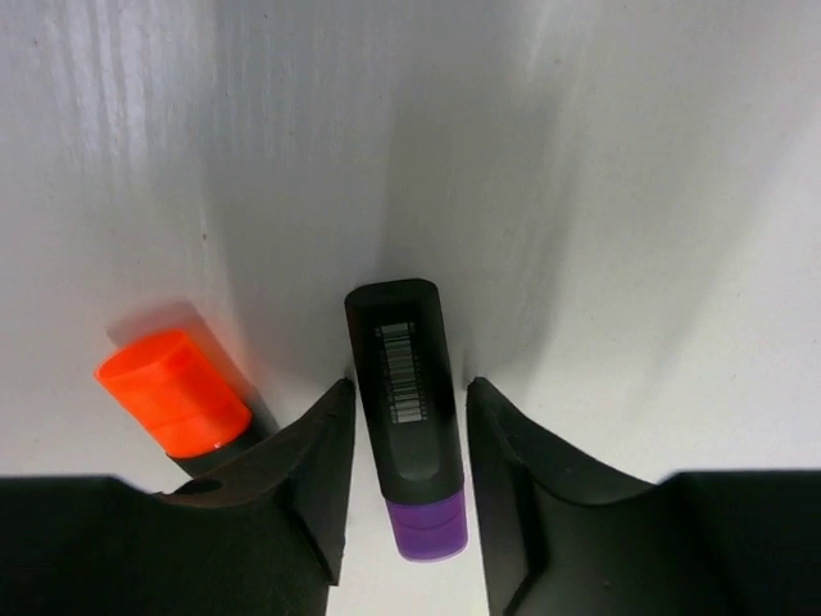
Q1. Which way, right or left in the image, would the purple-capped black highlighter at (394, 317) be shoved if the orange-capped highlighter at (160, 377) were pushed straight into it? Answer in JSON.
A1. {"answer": "right"}

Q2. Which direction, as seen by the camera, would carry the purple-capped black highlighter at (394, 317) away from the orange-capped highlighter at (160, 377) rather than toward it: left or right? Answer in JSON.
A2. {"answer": "right"}

